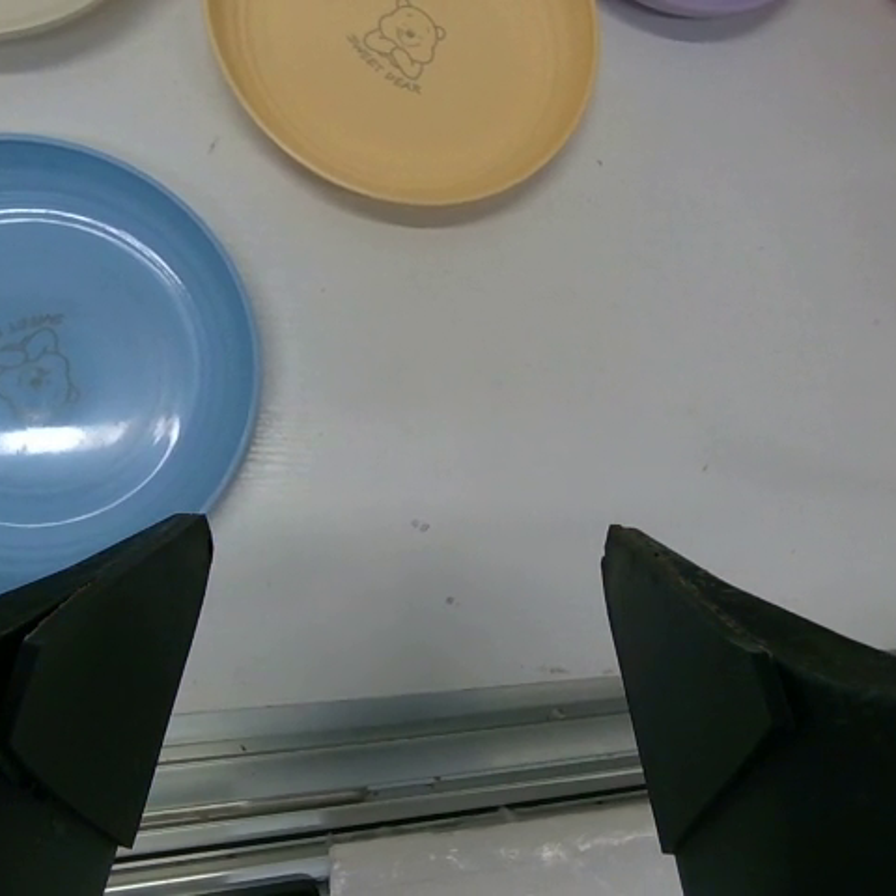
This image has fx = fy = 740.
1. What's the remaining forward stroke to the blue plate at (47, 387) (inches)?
around 5.7 in
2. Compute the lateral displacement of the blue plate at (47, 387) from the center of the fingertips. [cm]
left 16.6 cm
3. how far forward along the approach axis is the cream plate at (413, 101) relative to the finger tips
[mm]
around 297 mm
